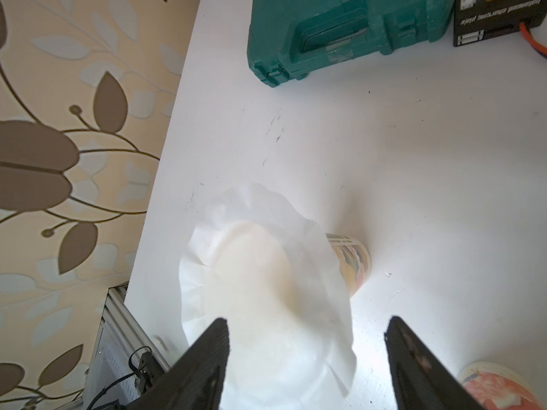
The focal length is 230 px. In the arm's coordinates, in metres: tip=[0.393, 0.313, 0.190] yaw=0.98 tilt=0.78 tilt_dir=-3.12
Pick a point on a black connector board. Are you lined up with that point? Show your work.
Black connector board: pixel (485, 19)
Going straight down, the gripper lands at: (322, 319)
Gap right in the image ≈ 0.103 m
Gap up in the image ≈ 0.228 m
Image right, in the arm's axes = (cos(yaw), sin(yaw)) = (cos(0.98), sin(0.98)) = (0.557, 0.830)
Image up, in the arm's axes = (-sin(yaw), cos(yaw)) = (-0.830, 0.557)
Move = gap right · image right + gap up · image up = 0.103 · (0.557, 0.830) + 0.228 · (-0.830, 0.557) = (-0.132, 0.212) m
Goal = tip + move = (0.393, 0.313) + (-0.132, 0.212) = (0.261, 0.525) m
Length of the move = √((-0.132)² + 0.212²) = 0.250 m
Lined up (within 0.02 m)? 0.250 ≥ 0.02, so no
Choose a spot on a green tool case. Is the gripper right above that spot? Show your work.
Green tool case: pixel (305, 35)
Going straight down, the gripper lands at: (322, 319)
Gap right in the image ≈ -0.080 m
Gap up in the image ≈ 0.279 m
Image right, in the arm's axes = (cos(yaw), sin(yaw)) = (cos(0.98), sin(0.98)) = (0.557, 0.830)
Image up, in the arm's axes = (-sin(yaw), cos(yaw)) = (-0.830, 0.557)
Move = gap right · image right + gap up · image up = -0.080 · (0.557, 0.830) + 0.279 · (-0.830, 0.557) = (-0.276, 0.089) m
Goal = tip + move = (0.393, 0.313) + (-0.276, 0.089) = (0.117, 0.402) m
Length of the move = √((-0.276)² + 0.089²) = 0.290 m
Lined up (within 0.02 m)? 0.290 ≥ 0.02, so no
